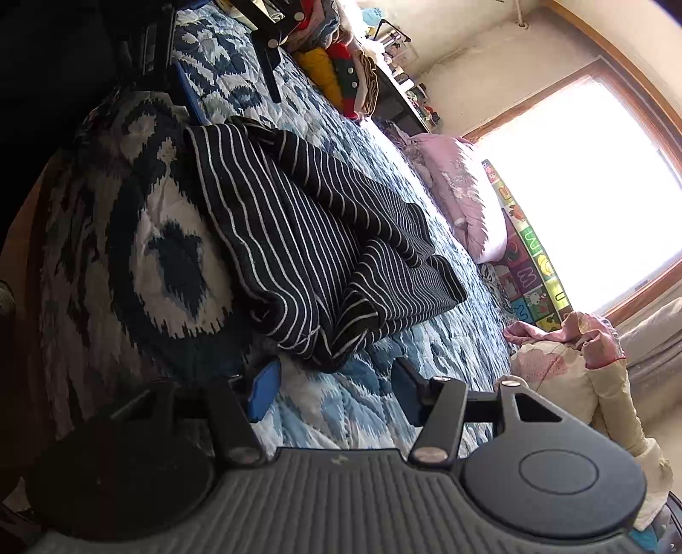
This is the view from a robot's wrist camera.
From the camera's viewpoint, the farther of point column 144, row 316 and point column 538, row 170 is point column 538, row 170.
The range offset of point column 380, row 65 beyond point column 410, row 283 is 0.965 meters.
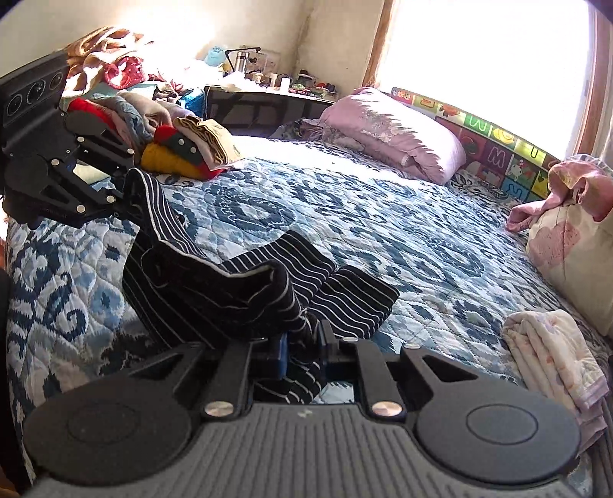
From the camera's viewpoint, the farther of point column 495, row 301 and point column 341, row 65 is point column 341, row 65.
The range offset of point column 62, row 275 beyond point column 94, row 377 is 0.075 meters.
